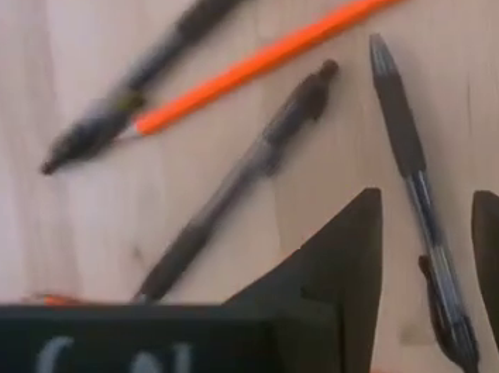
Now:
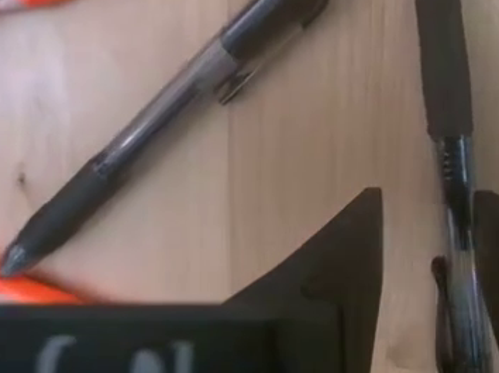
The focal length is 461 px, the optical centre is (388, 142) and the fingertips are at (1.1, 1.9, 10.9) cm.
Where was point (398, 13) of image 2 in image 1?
[369, 106]
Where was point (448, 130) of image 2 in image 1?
[411, 168]
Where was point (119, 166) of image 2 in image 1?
[203, 230]
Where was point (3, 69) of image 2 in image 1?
[125, 180]
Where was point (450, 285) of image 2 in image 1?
[433, 274]
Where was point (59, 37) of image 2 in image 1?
[160, 153]
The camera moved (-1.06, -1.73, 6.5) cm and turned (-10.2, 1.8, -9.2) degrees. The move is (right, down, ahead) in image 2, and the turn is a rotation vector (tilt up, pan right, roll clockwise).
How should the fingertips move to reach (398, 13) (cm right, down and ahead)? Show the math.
Match in image 1: (369, 106)
Lens distortion: small
Corrected for the turn = (369, 106) rotated by (10.2, -1.8, 9.2) degrees = (367, 18)
Parallax in x = 367 - 398 = -31 px
Pixels from centre = 367 - 388 = -21 px
Depth = (focal length * move right - pixels from centre * move ahead) / parallax = (461 * (-1.06) - (-21) * 6.5) / (-31) = (-488.66 - (-136.5)) / (-31) = -352.16 / (-31) = 11.4 cm
Right of the camera = (x - centre x) * depth / focal length = (398 - 388) * 11.4 / 461 = 0.2 cm
Down from the camera = (y - centre y) * depth / focal length = (13 - 142) * 11.4 / 461 = -3.2 cm
From the fingertips = (right, down, depth) - fingertips = (0.2, -3.2, 11.4) - (1.1, 1.9, 10.9) = (-0.9, -5.1, 0.5) cm
Between the fingers? no
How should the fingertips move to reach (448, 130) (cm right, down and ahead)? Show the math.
Match in image 1: (411, 168)
Lens distortion: small
Corrected for the turn = (411, 168) rotated by (10.2, -1.8, 9.2) degrees = (399, 88)
Parallax in x = 399 - 448 = -49 px
Pixels from centre = 399 - 388 = 11 px
Depth = (focal length * move right - pixels from centre * move ahead) / parallax = (461 * (-1.06) - 11 * 6.5) / (-49) = (-488.66 - 71.5) / (-49) = -560.16 / (-49) = 11.4 cm
Right of the camera = (x - centre x) * depth / focal length = (448 - 388) * 11.4 / 461 = 1.5 cm
Down from the camera = (y - centre y) * depth / focal length = (130 - 142) * 11.4 / 461 = -0.3 cm
From the fingertips = (right, down, depth) - fingertips = (1.5, -0.3, 11.4) - (1.1, 1.9, 10.9) = (0.4, -2.2, 0.5) cm
Between the fingers? no
